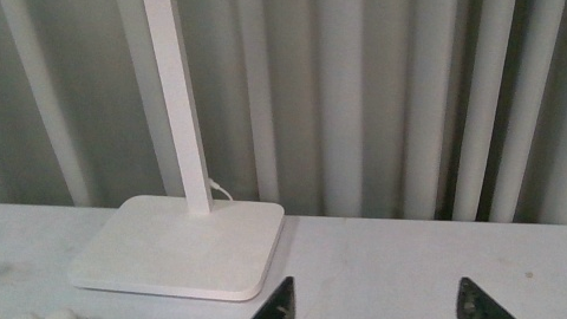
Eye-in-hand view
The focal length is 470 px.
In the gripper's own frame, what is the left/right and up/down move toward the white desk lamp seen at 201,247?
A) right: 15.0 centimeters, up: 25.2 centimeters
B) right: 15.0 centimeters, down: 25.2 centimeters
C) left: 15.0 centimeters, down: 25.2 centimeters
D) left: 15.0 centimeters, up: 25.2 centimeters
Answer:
C)
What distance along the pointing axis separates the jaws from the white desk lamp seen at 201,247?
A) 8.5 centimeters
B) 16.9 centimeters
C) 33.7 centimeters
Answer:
C)
